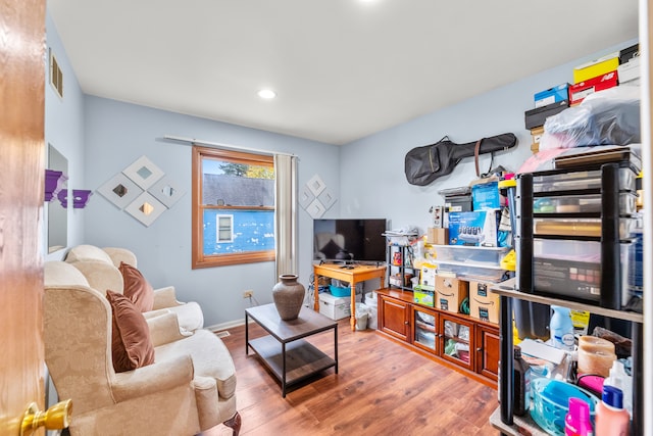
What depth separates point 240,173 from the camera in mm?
3498

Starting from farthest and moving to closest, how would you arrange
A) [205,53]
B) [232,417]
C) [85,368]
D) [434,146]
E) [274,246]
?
[274,246], [434,146], [205,53], [232,417], [85,368]

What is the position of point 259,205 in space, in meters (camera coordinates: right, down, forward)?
(-0.89, -0.16, 3.63)

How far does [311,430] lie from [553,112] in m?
2.77

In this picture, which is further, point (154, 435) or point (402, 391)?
point (402, 391)

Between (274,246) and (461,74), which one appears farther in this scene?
(274,246)

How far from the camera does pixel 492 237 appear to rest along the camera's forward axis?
2.21 m

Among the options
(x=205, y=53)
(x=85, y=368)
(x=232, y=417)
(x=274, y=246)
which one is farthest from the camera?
(x=274, y=246)

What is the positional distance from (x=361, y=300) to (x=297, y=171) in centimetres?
200

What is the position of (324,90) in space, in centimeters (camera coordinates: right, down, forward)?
(-1, -117, 251)

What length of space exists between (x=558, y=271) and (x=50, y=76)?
258 cm

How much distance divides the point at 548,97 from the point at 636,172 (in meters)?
1.79

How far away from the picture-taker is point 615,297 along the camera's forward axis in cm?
63

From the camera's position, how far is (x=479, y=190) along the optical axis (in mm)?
2396

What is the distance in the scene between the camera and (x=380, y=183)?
3.66 meters

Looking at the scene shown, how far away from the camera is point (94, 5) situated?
1.52m

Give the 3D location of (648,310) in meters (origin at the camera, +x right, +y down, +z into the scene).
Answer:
(0.49, 0.14, 0.42)

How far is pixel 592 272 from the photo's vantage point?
0.68m

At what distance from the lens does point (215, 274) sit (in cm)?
321

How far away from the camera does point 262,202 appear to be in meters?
3.66

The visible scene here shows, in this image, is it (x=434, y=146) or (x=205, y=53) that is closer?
(x=205, y=53)

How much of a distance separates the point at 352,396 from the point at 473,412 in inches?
32.3

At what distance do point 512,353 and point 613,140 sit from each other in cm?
69
